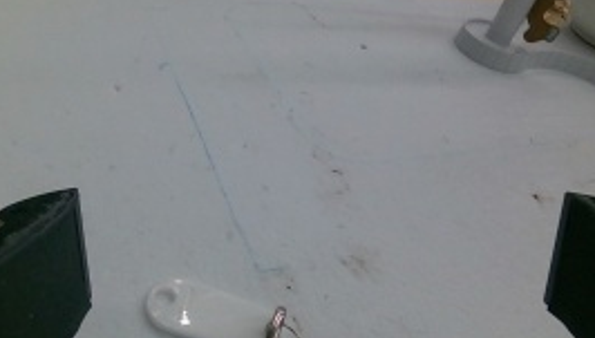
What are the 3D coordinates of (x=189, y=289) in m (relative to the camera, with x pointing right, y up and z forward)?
(-0.040, -0.044, 0.175)

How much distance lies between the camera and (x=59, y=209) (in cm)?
7.9

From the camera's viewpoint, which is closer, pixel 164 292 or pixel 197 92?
pixel 164 292

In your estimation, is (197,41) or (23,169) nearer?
(23,169)

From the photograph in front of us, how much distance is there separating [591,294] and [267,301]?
0.120 m

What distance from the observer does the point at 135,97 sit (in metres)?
0.249

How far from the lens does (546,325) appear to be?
207 mm

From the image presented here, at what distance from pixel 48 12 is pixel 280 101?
15.3cm

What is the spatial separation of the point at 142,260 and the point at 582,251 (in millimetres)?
145

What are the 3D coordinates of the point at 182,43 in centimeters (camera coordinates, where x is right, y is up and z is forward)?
(-7.2, 7.7, 29.9)

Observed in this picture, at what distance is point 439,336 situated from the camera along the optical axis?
18.9cm

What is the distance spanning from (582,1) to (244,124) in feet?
1.050

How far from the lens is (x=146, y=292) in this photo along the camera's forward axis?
171mm

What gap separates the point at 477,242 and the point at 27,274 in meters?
0.208

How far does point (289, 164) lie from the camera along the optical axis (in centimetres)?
24.1

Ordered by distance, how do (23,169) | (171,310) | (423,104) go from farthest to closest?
1. (423,104)
2. (23,169)
3. (171,310)

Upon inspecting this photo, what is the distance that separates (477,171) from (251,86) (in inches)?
5.37

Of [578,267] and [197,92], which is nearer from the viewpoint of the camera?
[578,267]

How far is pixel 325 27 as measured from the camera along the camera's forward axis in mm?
363

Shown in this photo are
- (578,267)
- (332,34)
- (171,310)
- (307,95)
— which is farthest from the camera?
(332,34)

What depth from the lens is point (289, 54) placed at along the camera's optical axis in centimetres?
32.0

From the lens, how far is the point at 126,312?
163 mm

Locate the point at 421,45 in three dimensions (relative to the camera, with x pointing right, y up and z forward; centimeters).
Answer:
(9.4, 9.4, 38.2)
